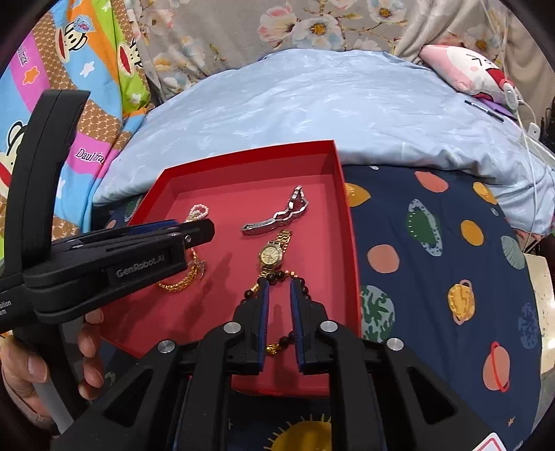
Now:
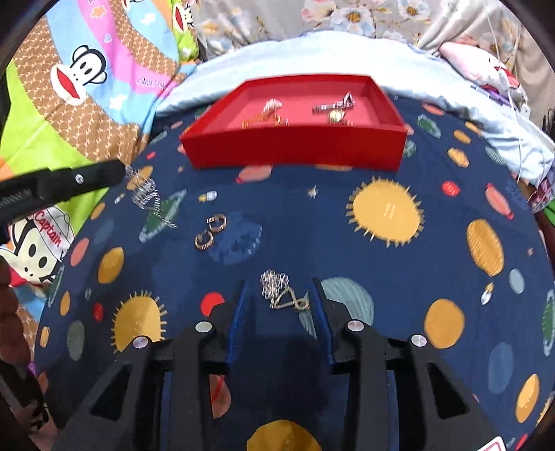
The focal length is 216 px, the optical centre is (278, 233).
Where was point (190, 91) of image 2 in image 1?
[121, 174]
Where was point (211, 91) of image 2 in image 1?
[135, 181]
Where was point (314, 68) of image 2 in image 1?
[259, 125]
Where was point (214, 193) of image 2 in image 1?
hidden
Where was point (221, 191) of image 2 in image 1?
hidden
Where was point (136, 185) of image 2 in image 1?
hidden
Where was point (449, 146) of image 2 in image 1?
[452, 277]
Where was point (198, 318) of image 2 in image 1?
out of view
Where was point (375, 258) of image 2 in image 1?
out of view
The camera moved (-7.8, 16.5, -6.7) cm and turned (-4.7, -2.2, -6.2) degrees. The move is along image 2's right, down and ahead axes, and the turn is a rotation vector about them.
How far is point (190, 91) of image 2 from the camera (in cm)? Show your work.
Same point in image 1: (121, 174)
Lens distortion: too large to triangulate
Estimated depth ≈ 41.7 cm
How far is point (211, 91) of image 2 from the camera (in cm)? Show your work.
Same point in image 1: (135, 181)
Lens distortion: too large to triangulate
Estimated depth ≈ 37.8 cm
